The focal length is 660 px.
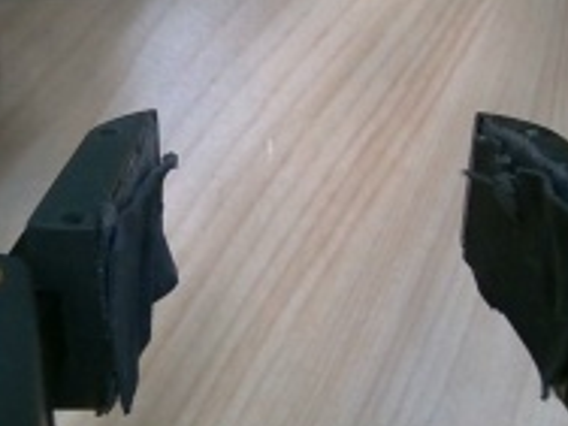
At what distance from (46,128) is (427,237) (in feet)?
0.350

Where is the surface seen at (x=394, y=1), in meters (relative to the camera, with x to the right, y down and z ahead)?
(0.036, -0.070, 0.213)

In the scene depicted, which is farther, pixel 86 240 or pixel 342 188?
pixel 342 188

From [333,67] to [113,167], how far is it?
0.409 ft

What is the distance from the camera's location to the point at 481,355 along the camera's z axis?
0.178 m

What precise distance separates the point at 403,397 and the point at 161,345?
0.061 m

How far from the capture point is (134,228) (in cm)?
8.6

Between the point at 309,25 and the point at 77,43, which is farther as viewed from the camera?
the point at 309,25

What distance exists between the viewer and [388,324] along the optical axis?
0.174 m

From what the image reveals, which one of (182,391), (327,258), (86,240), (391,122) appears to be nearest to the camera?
(86,240)

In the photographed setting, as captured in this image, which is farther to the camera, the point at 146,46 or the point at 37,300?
the point at 146,46

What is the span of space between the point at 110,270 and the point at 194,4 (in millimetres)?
134

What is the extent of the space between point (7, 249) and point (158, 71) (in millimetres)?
63

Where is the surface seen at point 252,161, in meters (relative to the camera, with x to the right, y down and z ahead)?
(-0.009, -0.014, 0.178)

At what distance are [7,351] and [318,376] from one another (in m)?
0.112

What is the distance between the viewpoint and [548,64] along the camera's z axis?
0.728 feet

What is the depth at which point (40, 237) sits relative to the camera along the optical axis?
2.84 inches

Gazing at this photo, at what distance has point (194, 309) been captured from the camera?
160 mm

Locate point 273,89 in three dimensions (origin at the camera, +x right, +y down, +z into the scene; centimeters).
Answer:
(-0.3, -3.6, 18.8)

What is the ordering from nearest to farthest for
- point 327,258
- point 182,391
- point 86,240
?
point 86,240
point 182,391
point 327,258

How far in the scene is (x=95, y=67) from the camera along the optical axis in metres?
0.174

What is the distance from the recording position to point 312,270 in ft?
0.566

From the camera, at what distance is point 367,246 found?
180 millimetres
